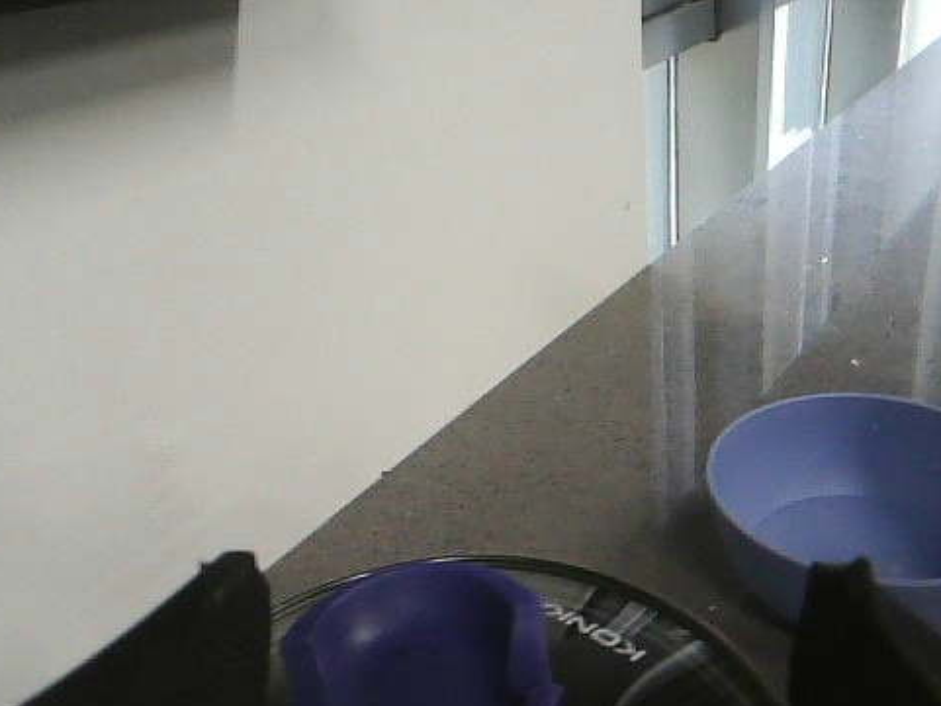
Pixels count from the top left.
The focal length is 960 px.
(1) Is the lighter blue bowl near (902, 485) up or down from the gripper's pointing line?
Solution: down
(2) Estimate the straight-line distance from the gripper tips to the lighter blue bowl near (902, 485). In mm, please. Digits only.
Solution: 435
